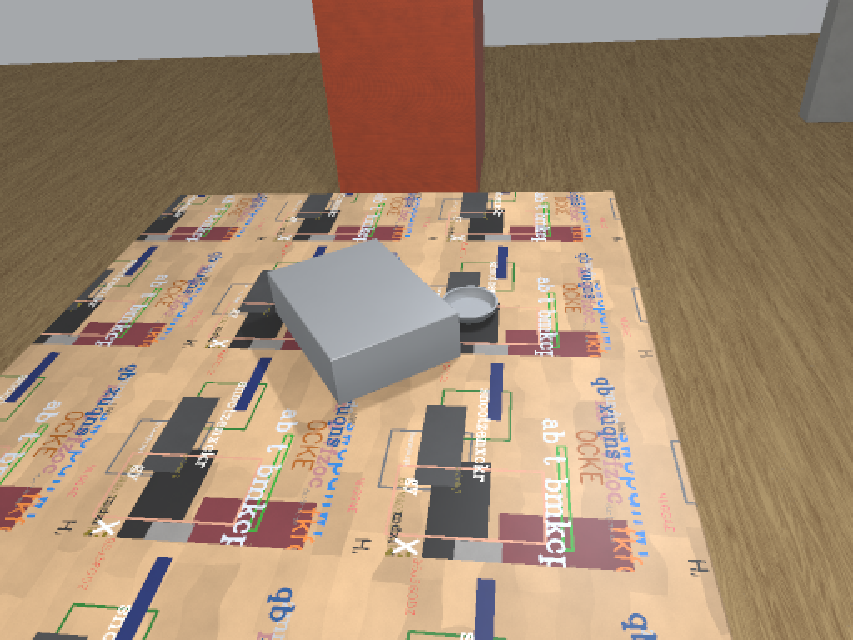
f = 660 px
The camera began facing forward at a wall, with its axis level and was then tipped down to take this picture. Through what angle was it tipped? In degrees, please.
35
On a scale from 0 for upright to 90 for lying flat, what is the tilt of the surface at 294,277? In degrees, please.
90
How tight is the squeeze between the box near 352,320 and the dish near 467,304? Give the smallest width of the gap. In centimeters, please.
2
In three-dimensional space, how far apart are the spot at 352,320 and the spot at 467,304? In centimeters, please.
15
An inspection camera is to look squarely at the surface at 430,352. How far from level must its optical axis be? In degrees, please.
0
